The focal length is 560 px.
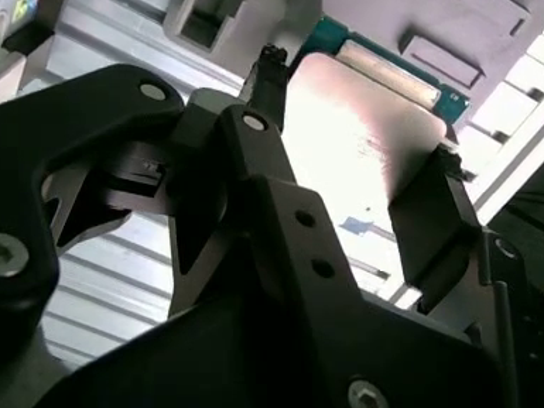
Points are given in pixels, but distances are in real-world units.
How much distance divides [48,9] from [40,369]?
33.8 centimetres

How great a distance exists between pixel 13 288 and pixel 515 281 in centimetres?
8.3

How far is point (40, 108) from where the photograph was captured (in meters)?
0.088

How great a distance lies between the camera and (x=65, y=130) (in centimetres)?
8.7

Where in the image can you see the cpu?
(355,148)

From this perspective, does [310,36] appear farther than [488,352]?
Yes

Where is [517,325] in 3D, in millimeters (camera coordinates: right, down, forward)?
(39, 19, 88)

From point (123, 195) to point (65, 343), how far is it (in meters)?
0.518

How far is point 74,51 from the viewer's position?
1.276 ft

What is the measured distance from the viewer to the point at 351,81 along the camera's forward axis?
5.22 inches

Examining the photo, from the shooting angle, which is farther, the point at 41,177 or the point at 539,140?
the point at 539,140

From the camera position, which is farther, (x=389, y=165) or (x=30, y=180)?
(x=389, y=165)

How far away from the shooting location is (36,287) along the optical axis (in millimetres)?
65

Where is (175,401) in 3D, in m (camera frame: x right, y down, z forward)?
(-0.010, 0.021, 0.063)

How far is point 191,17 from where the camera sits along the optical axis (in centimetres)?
34.0

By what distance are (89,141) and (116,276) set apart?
443 mm

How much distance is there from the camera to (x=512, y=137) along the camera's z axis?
40.3cm

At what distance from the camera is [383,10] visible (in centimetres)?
34.7
